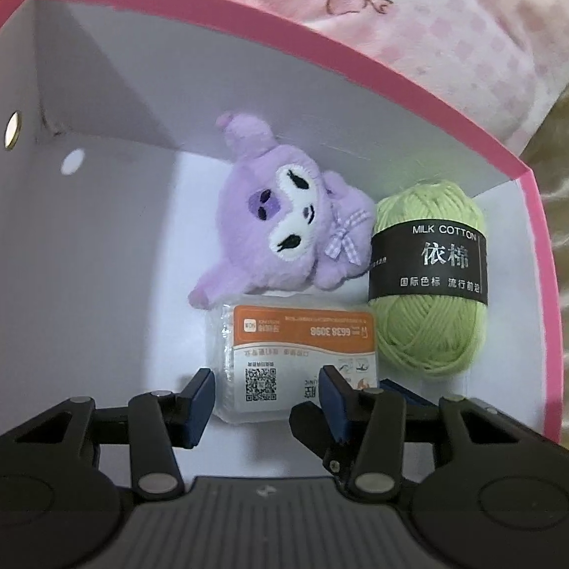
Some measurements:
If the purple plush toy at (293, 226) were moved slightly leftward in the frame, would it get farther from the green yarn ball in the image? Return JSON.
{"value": "yes"}
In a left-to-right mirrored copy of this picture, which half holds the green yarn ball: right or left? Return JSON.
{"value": "left"}
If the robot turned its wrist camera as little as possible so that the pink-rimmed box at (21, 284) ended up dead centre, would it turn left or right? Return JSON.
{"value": "left"}
